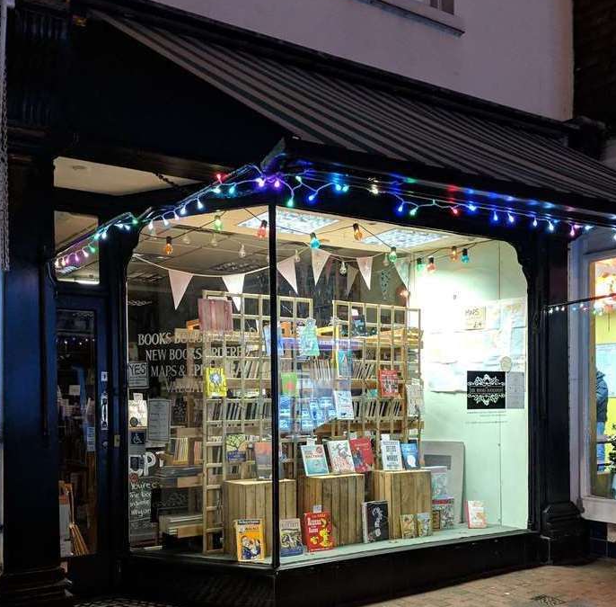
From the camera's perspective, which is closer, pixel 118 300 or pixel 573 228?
pixel 118 300

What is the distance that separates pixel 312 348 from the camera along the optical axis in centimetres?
702

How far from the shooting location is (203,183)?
6.58 m

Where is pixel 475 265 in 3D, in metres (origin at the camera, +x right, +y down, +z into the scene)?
(1.80, -0.40, 8.15)

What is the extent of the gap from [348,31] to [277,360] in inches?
119

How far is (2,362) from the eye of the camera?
16.6 ft

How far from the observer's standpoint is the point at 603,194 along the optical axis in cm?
597

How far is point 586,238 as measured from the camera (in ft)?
26.9

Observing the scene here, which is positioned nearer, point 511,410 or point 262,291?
point 262,291

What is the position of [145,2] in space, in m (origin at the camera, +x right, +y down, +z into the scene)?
(-1.19, -2.20, 5.56)

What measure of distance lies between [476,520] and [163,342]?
364 centimetres

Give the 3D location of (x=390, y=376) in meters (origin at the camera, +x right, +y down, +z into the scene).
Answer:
(0.83, 0.73, 7.67)

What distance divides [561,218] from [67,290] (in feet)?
13.4

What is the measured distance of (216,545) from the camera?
21.1ft

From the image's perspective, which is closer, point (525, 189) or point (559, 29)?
point (525, 189)

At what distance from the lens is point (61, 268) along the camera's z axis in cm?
662

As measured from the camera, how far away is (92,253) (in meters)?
6.56

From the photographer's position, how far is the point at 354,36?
687 centimetres

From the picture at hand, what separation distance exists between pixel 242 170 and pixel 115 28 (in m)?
1.76

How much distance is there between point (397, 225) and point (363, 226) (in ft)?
1.20

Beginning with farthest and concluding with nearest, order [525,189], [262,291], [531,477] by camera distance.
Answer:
1. [531,477]
2. [262,291]
3. [525,189]

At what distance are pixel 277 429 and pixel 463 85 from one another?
12.9 ft

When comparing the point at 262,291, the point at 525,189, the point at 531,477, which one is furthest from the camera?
the point at 531,477
